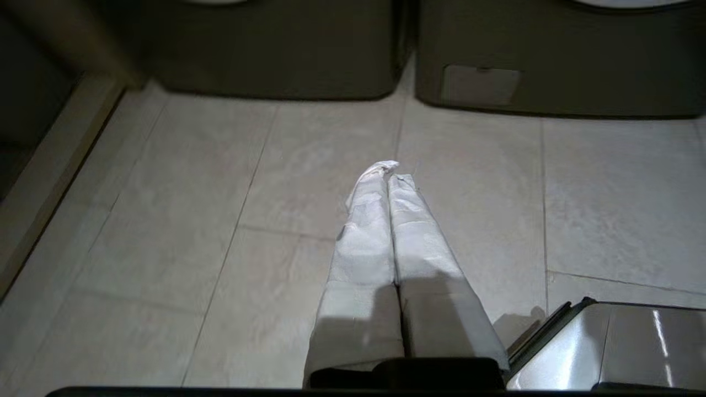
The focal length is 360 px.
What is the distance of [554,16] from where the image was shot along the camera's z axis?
2.128 feet

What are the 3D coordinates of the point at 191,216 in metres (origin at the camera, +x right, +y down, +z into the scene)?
(-0.399, 0.037, 0.895)

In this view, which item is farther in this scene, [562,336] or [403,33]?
[403,33]

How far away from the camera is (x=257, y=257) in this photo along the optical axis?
82.8 cm

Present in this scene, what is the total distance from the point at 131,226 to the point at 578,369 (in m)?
0.964

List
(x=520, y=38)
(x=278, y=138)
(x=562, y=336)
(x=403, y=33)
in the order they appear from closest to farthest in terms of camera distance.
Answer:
(x=562, y=336)
(x=520, y=38)
(x=403, y=33)
(x=278, y=138)

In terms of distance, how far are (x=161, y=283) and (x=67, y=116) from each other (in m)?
0.592

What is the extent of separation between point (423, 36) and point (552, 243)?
0.519m

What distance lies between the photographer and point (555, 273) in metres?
0.733

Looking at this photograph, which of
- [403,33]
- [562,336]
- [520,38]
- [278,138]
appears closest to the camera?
[562,336]

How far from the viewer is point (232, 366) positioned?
2.417 feet

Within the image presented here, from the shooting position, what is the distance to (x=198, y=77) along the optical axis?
969mm

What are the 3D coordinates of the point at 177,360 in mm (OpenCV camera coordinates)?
(-367, 336, 757)

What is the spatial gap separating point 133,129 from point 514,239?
1.050m

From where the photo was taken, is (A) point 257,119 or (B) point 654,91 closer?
(B) point 654,91

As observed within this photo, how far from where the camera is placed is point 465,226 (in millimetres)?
798

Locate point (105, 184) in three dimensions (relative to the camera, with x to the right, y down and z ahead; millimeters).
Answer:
(-662, -44, 968)

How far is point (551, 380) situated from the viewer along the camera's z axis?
43.7 centimetres

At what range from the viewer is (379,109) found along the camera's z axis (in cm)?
96.3

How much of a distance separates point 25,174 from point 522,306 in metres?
1.258

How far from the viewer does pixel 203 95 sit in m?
1.055

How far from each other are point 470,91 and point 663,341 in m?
0.611

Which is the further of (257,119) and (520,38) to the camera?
(257,119)
